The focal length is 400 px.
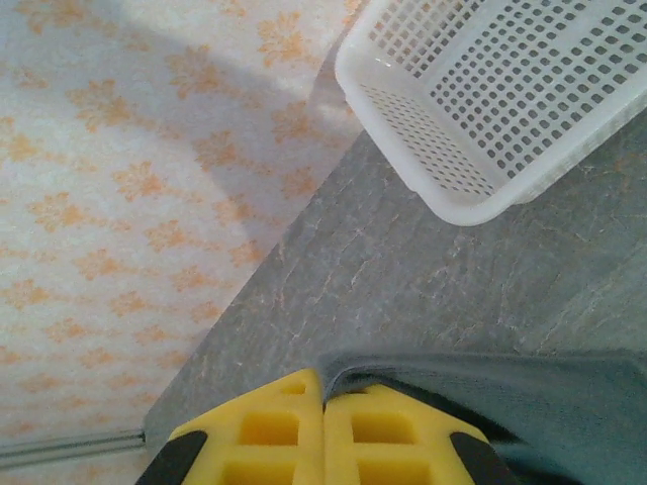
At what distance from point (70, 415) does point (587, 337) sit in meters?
0.840

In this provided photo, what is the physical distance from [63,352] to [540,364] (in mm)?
645

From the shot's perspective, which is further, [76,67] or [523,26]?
[523,26]

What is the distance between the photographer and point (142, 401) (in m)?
0.787

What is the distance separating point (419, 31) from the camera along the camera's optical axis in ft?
1.356

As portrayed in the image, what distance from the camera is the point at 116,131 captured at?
1.313ft

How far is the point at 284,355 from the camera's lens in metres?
0.545

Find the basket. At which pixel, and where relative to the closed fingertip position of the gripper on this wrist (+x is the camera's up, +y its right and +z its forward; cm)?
(435,141), offset (12.7, 10.2, 28.1)

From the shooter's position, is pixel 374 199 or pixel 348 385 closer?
pixel 348 385

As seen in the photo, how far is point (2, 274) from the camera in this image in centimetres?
46.4

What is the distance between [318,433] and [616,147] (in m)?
0.349

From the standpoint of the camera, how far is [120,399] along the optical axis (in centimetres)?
75.4

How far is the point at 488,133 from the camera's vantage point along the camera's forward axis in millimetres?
381

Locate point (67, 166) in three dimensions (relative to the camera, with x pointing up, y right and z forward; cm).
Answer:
(7.6, -26.9, 40.5)

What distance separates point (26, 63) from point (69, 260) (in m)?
0.243

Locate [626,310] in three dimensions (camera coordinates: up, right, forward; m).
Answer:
(-0.052, 0.216, 0.283)

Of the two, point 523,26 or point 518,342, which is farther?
point 523,26

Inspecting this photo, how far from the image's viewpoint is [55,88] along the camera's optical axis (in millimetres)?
352
